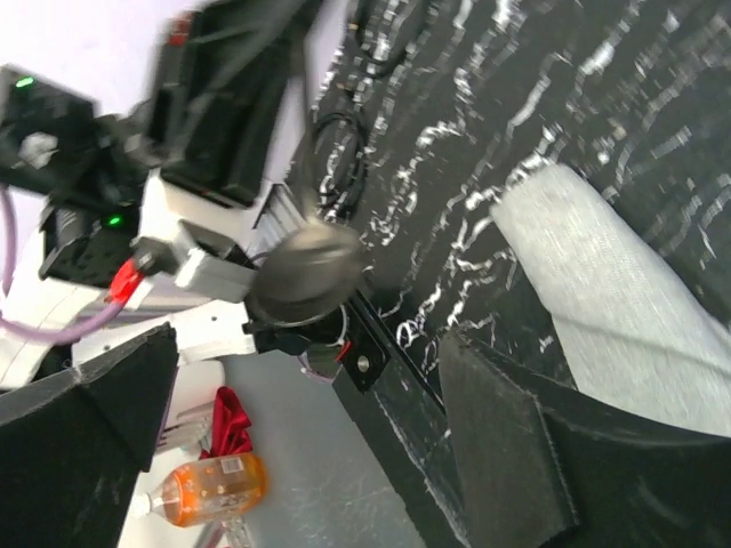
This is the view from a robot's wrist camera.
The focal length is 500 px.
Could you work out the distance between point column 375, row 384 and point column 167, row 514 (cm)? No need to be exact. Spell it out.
Forty centimetres.
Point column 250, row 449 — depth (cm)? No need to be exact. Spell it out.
Eighty-five centimetres.
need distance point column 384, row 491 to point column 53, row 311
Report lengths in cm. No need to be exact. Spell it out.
Forty-one centimetres.
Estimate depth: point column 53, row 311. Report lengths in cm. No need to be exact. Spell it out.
Thirty-nine centimetres.
